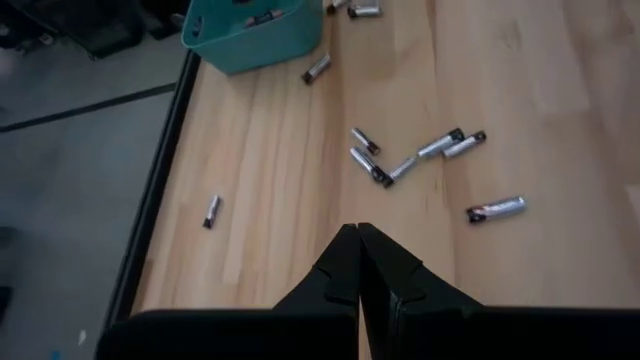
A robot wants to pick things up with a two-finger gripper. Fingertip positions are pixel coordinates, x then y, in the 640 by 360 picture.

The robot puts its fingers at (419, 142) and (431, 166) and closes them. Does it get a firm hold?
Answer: Yes

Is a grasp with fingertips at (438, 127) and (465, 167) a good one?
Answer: Yes

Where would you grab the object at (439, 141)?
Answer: [[440, 131], [462, 163]]

